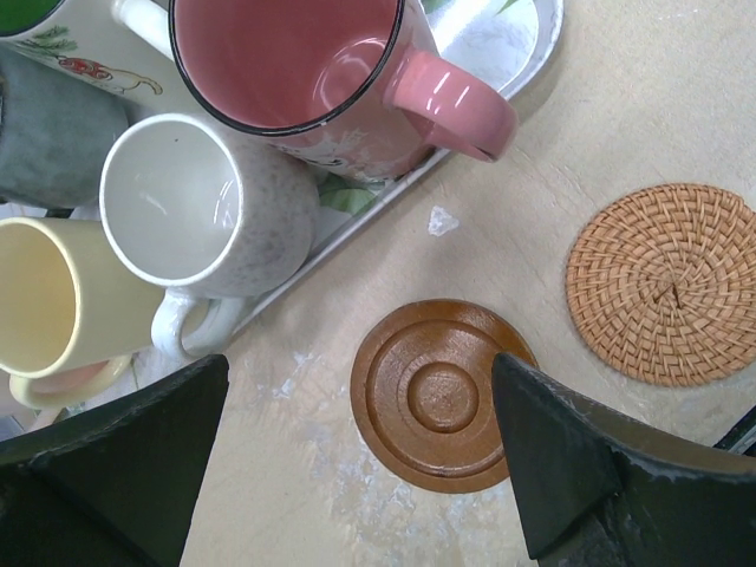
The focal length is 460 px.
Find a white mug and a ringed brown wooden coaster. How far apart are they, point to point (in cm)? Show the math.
White mug: pixel (208, 212), depth ~ 27.9 cm
Ringed brown wooden coaster: pixel (421, 372), depth ~ 26.2 cm
Gap in the image plane ~ 15.9 cm
Depth gap = 27.9 - 26.2 = 1.7 cm
Total distance = sqrt(gap in the image plane**2 + depth gap**2) = sqrt(15.9**2 + 1.7**2) = 16.0 cm
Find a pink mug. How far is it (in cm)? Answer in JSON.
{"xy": [343, 83], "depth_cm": 25.5}
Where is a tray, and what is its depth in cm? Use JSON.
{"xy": [500, 40], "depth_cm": 24.4}
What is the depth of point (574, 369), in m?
0.244
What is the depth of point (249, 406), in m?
0.306
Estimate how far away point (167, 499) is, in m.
0.106
